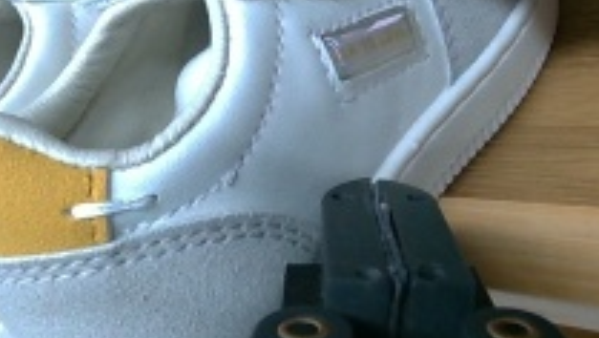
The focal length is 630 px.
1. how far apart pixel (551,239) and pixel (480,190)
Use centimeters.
That's roughly 2.0 cm.
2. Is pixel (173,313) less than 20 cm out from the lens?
yes
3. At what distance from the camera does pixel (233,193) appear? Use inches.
Depth: 3.9 in.
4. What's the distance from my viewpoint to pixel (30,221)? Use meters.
It's about 0.117 m away.
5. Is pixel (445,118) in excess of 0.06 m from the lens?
yes
